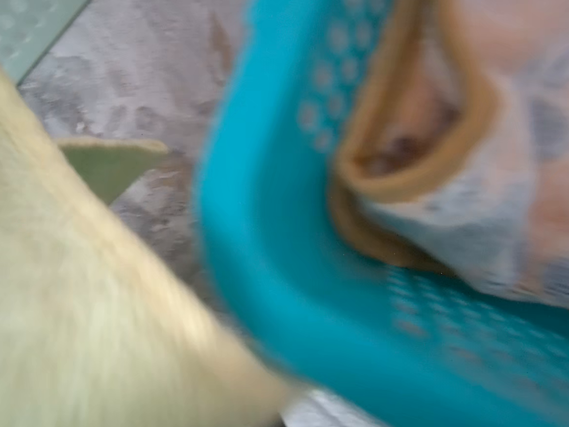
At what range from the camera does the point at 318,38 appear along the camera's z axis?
0.084m

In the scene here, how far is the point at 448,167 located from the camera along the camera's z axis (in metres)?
0.094

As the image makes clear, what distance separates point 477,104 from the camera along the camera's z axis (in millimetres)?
95

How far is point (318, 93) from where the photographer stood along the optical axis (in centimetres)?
9.2

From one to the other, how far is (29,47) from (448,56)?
276mm

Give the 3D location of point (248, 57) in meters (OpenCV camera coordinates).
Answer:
(-0.009, -0.034, 0.077)

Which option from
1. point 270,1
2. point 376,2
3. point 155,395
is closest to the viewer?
point 155,395

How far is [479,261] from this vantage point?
120 millimetres

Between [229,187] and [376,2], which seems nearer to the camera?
[229,187]

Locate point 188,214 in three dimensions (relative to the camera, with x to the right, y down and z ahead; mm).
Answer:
(-58, 1, 187)

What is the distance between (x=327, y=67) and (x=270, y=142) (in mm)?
29

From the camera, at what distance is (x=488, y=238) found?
11.3 centimetres

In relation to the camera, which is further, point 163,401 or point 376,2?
point 376,2

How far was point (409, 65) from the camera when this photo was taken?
107mm

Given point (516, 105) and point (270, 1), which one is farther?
point (516, 105)

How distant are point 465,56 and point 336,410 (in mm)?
138

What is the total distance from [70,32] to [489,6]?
0.868 ft

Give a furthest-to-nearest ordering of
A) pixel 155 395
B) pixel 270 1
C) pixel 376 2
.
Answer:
pixel 376 2, pixel 270 1, pixel 155 395

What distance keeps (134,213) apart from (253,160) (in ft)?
0.492

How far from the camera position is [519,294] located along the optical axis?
0.129 m

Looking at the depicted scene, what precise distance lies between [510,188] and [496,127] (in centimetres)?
2.0

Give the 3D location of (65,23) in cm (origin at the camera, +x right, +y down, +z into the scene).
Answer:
(-16.8, -13.9, 22.6)

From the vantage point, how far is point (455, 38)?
0.099 m
